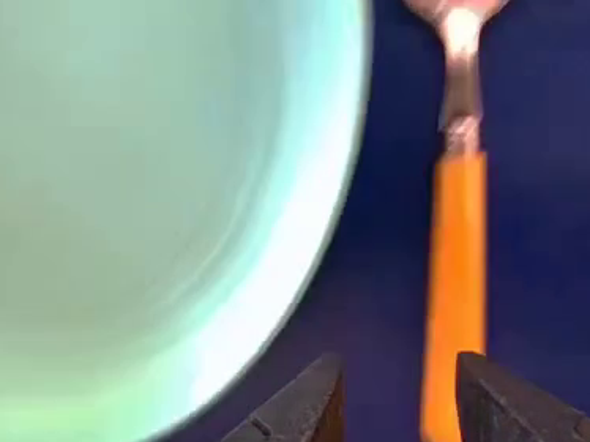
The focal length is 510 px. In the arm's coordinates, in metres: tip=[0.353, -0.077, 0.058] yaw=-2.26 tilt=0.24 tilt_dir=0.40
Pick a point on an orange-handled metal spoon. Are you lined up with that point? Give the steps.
Orange-handled metal spoon: pixel (461, 117)
Spot straight below the gripper: (426, 297)
Gap right in the image ≈ 0.008 m
Gap up in the image ≈ 0.056 m
Image right, in the arm's axes = (cos(yaw), sin(yaw)) = (cos(-2.26), sin(-2.26)) = (-0.636, -0.772)
Image up, in the arm's axes = (-sin(yaw), cos(yaw)) = (0.772, -0.636)
Move = gap right × image right + gap up × image up = 0.008 × (-0.636, -0.772) + 0.056 × (0.772, -0.636) = (0.038, -0.042) m
Goal = tip + move = (0.353, -0.077) + (0.038, -0.042) = (0.391, -0.119) m
Distance to move = √(0.038² + (-0.042)²) = 0.057 m
Lined up (within 0.02 m)? 0.057 ≥ 0.02, so no
